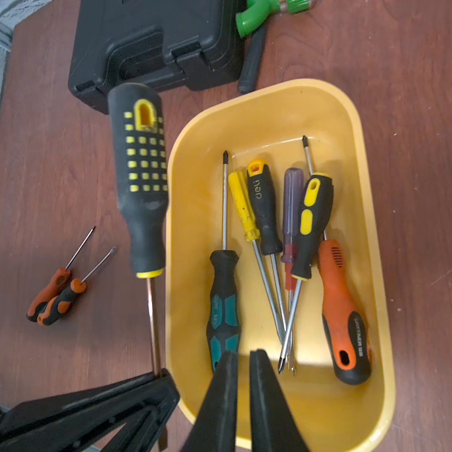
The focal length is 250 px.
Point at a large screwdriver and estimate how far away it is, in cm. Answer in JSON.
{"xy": [344, 324], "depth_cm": 18.7}
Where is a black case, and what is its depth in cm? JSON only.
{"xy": [127, 52], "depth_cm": 31.7}
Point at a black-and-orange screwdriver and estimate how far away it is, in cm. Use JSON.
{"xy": [60, 278], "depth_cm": 36.4}
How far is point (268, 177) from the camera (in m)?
0.24
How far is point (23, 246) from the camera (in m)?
0.43
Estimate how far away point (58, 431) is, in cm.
11.9
